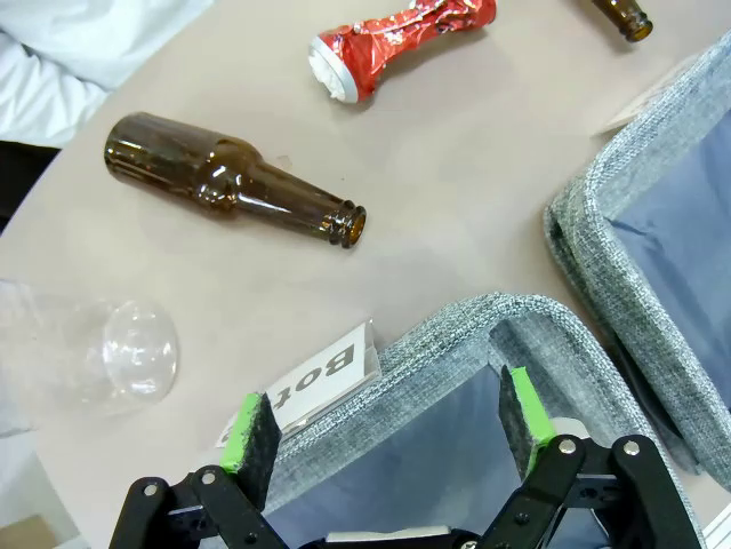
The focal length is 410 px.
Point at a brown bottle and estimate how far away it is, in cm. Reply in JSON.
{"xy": [230, 182], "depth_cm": 22.7}
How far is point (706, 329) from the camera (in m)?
0.205
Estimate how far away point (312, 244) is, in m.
0.261
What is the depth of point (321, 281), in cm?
25.8
